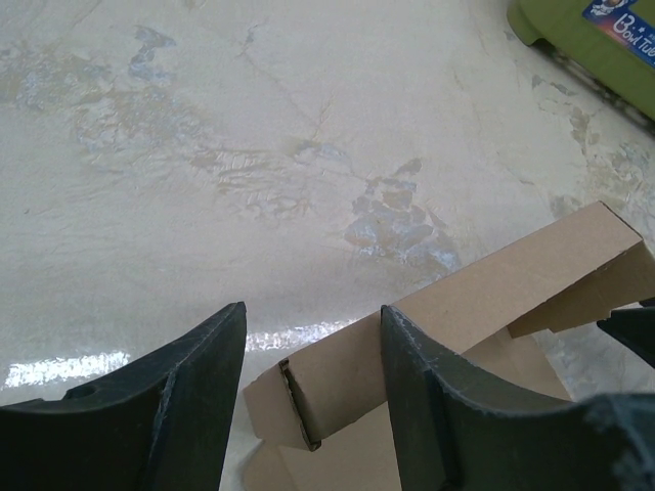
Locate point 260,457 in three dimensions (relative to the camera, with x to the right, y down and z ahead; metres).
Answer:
(-0.044, 0.125, 0.236)

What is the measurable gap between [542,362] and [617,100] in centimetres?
39.9

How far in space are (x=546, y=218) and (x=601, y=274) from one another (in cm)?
17.6

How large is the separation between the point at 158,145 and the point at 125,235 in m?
0.07

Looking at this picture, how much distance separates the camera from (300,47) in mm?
374

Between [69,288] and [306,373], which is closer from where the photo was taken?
[306,373]

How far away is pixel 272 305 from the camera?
0.28 m

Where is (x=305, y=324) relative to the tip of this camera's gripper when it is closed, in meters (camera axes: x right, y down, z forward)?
(-0.012, 0.028, 0.128)

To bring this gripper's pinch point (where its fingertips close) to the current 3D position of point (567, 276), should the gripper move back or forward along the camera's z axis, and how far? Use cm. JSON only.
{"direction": "forward", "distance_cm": 3.5}

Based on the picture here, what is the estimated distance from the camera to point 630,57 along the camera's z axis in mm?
443

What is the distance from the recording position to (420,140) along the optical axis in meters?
0.38

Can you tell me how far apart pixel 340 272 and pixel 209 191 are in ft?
0.37

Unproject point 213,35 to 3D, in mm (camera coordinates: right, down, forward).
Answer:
(-106, -187, 347)

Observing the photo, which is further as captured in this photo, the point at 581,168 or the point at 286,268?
the point at 581,168

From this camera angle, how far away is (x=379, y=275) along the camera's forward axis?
1.013 feet

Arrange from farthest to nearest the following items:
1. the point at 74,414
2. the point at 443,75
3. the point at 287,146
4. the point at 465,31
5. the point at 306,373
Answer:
1. the point at 465,31
2. the point at 443,75
3. the point at 287,146
4. the point at 306,373
5. the point at 74,414

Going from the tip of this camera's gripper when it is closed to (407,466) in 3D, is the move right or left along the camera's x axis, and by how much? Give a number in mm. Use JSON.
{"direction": "right", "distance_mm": 27}

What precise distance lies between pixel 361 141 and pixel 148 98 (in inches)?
6.90

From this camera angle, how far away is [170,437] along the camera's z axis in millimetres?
77

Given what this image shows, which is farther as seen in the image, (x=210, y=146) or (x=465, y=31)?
(x=465, y=31)

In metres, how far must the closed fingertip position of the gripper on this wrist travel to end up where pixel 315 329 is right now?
0.13

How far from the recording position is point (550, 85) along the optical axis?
47.9 centimetres

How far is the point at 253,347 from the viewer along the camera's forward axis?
0.26 m

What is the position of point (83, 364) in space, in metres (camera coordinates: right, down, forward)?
(-0.144, 0.067, 0.227)

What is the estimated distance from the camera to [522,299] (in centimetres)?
17.0

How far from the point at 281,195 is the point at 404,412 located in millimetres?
230

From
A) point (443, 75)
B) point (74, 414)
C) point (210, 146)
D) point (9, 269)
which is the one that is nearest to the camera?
point (74, 414)
